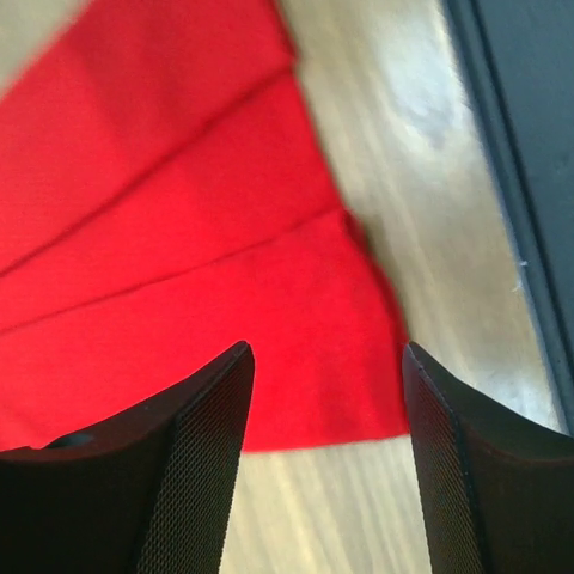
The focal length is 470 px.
> Distance the end effector must still advance to draw level with the red cloth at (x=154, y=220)?
A. 38.5 cm
B. 10.6 cm
C. 73.1 cm
D. 20.2 cm
B
> State whether the red cloth appears left or right of the gripper.
A. right
B. left
B
